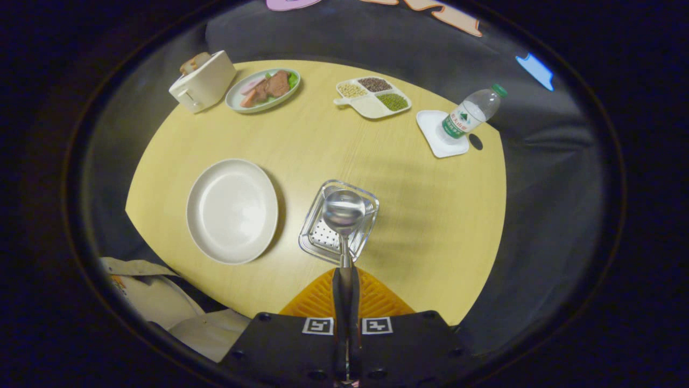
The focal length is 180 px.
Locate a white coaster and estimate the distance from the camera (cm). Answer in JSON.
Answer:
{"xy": [438, 143], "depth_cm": 35.4}

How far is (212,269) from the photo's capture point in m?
0.269

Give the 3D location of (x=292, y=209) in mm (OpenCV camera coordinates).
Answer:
(-99, 18, 306)

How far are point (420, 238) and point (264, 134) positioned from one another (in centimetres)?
40.6

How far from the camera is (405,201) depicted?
1.072ft

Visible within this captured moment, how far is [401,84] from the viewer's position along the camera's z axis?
1.294ft

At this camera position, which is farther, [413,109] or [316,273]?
[413,109]

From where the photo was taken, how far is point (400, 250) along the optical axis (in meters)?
0.308

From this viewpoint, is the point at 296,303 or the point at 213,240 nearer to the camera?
the point at 296,303

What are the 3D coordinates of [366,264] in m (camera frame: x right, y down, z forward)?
(0.034, 0.131, 0.297)

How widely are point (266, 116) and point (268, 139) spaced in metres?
0.081

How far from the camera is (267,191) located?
288 mm

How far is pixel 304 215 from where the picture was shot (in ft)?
1.000

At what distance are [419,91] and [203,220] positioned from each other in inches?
26.38

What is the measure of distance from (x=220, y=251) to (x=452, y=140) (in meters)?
0.564

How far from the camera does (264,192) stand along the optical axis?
29.3 centimetres

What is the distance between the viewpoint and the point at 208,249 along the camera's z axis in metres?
0.248

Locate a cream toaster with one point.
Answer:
[202, 81]

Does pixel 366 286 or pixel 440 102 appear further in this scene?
pixel 440 102

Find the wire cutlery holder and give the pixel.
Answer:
[315,245]

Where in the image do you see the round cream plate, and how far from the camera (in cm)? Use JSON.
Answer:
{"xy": [231, 210], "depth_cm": 28.7}

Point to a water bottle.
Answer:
[472,113]

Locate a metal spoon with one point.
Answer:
[343, 210]
